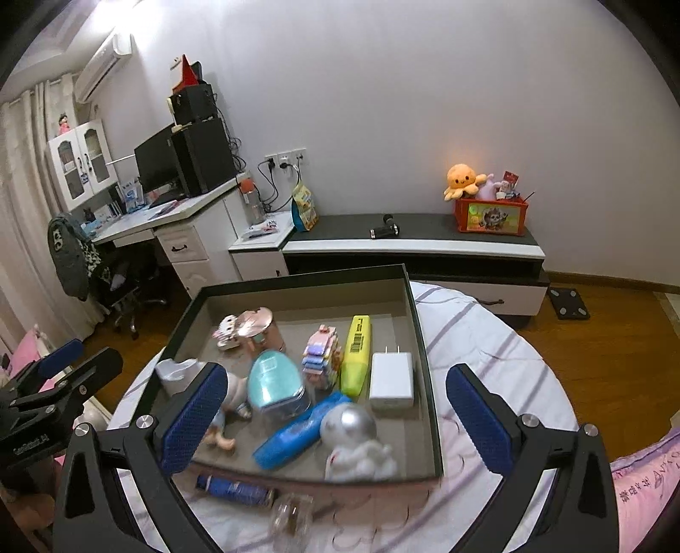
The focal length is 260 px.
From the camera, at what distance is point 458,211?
3.478 ft

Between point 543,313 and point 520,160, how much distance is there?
31.23 inches

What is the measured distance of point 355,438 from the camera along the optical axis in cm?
16.8

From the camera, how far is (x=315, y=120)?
1090 millimetres

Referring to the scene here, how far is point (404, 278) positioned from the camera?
302mm

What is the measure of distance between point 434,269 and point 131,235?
1602mm

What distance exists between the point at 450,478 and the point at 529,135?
1.390m

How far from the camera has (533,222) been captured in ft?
3.539

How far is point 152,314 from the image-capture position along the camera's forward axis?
1.678 meters

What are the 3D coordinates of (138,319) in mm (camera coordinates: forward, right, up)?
(1660, -1566, -220)

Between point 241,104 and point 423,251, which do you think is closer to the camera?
point 423,251

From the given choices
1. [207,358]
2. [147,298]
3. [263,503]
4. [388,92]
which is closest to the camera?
[263,503]

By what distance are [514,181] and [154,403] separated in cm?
143.9

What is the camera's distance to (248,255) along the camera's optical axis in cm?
123.2

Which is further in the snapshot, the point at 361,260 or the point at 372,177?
the point at 372,177

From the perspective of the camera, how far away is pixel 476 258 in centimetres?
96.4

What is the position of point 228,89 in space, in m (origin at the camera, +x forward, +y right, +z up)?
(1.030, -0.582, 1.101)
